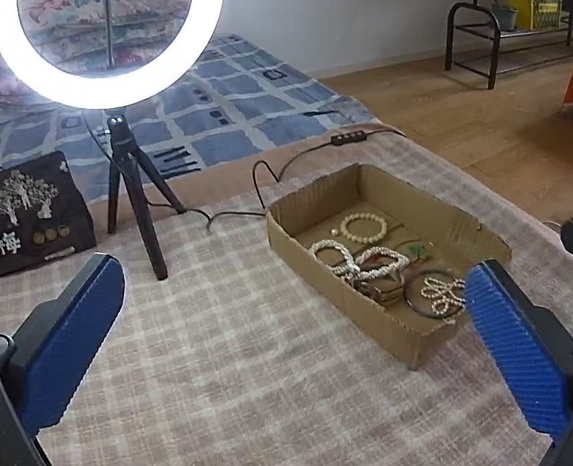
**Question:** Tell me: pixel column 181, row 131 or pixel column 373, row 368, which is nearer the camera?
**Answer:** pixel column 373, row 368

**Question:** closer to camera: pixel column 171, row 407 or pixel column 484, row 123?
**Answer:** pixel column 171, row 407

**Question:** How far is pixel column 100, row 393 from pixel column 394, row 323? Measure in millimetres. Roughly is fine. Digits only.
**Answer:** 293

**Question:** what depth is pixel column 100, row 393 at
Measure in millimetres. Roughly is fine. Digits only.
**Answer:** 371

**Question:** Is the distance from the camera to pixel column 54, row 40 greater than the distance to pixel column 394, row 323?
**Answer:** Yes.

